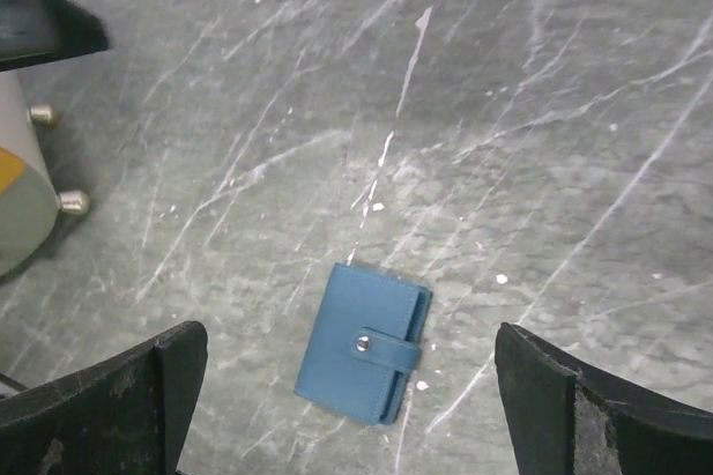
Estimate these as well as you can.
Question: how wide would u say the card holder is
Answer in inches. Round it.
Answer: Roughly 3 inches.

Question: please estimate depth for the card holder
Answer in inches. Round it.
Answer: Its depth is about 14 inches.

